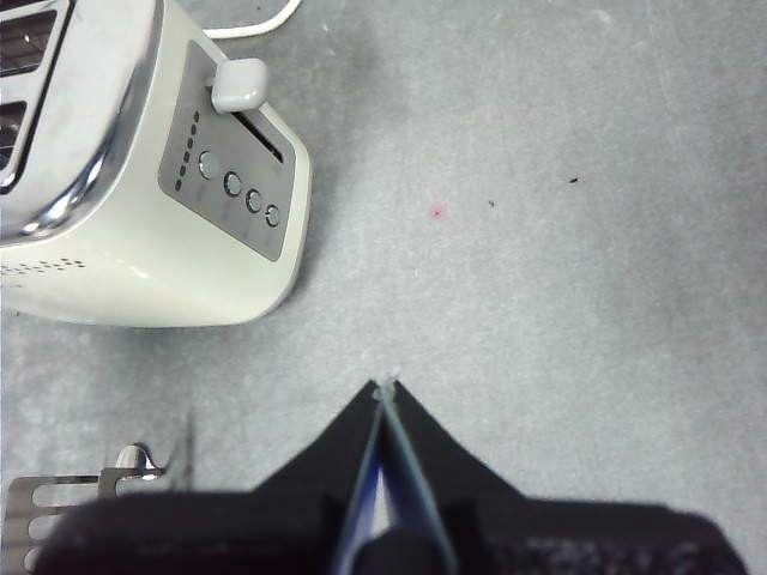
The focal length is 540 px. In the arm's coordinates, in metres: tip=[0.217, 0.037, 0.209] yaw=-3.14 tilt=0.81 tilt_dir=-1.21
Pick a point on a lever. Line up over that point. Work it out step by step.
Lever: pixel (240, 85)
Going straight down, the gripper lands at: (508, 452)
Gap right in the picture ~ -0.097 m
Gap up in the picture ~ 0.162 m
Picture right, in the arm's axes = (cos(yaw), sin(yaw)) = (cos(-3.14), sin(-3.14)) = (-1.000, -0.002)
Picture up, in the arm's axes = (-sin(yaw), cos(yaw)) = (0.002, -1.000)
Move = gap right * picture right + gap up * picture up = -0.097 * (-1.000, -0.002) + 0.162 * (0.002, -1.000) = (0.097, -0.162) m
Goal = tip + move = (0.217, 0.037) + (0.097, -0.162) = (0.314, -0.125) m
Length of the move = sqrt(0.097**2 + (-0.162)**2) = 0.189 m
Lined up to begin with (within 0.02 m)? 0.189 >= 0.02, so no
